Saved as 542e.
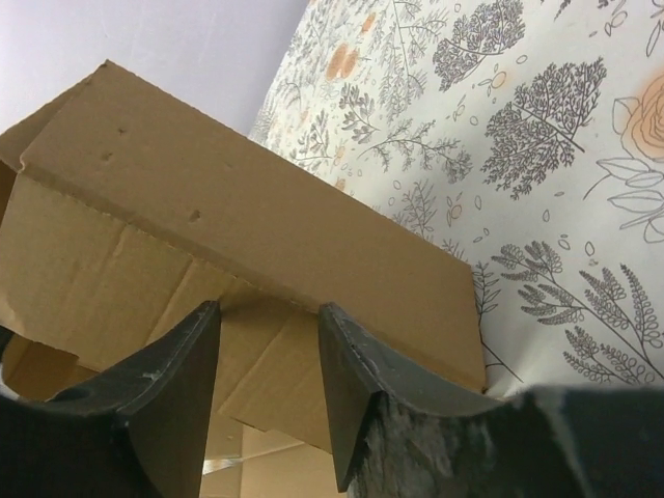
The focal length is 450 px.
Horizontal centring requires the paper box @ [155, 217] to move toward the right.
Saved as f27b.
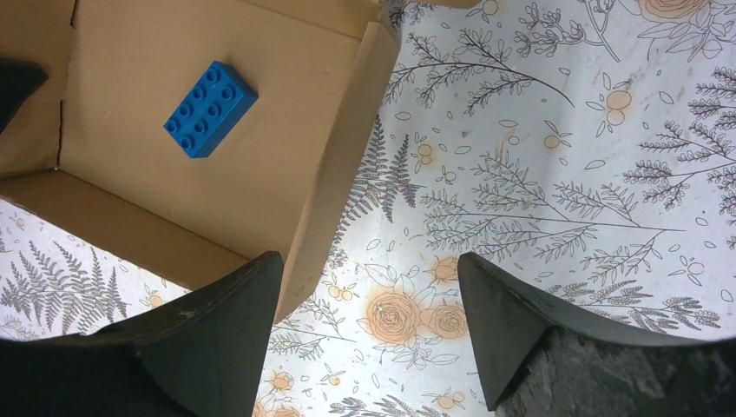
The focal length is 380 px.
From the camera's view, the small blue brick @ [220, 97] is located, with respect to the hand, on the left.
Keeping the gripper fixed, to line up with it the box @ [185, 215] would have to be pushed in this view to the right.
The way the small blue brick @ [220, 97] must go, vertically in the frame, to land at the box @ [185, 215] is down.
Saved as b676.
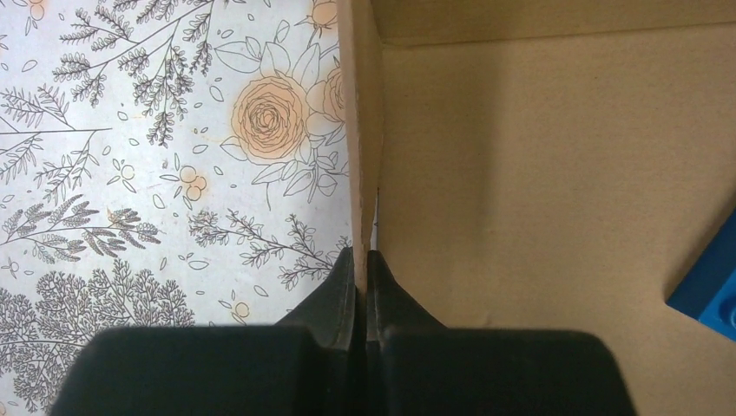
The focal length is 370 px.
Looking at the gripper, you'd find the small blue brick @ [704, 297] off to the right in this shot.
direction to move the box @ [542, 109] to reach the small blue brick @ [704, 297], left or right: right
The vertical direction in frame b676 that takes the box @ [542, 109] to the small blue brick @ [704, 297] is down.
